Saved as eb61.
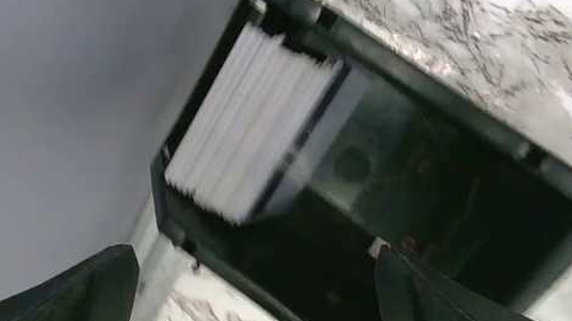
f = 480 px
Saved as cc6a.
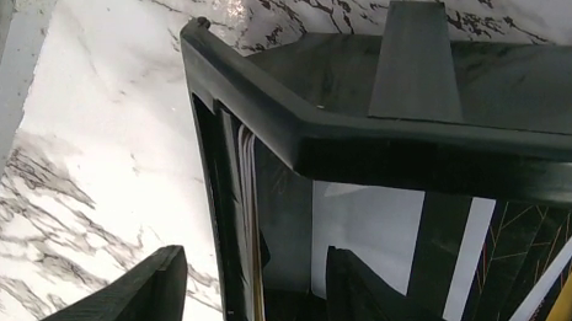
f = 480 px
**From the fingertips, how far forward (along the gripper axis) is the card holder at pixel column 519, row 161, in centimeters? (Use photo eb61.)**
Approximately 4 centimeters

